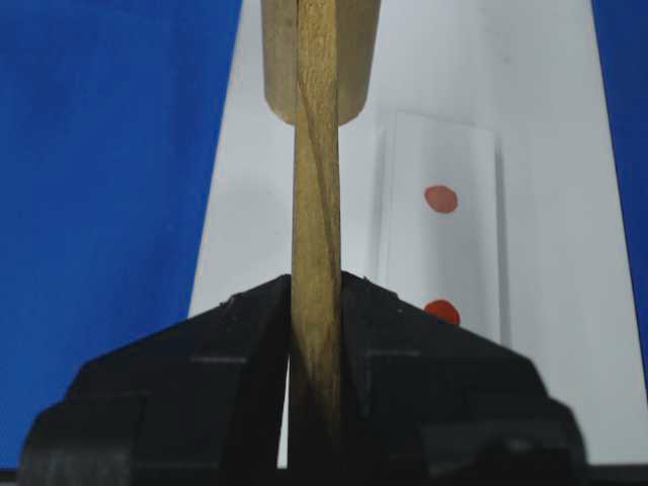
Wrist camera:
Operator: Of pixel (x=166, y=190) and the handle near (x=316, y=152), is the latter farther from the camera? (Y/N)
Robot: N
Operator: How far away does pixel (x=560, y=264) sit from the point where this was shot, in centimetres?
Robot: 33 cm
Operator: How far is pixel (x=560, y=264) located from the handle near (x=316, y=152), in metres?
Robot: 0.23 m
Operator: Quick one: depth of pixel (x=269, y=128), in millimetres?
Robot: 330 mm
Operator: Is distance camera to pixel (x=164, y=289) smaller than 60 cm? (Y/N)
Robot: Y
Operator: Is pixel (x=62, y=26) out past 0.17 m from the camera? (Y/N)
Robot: Y
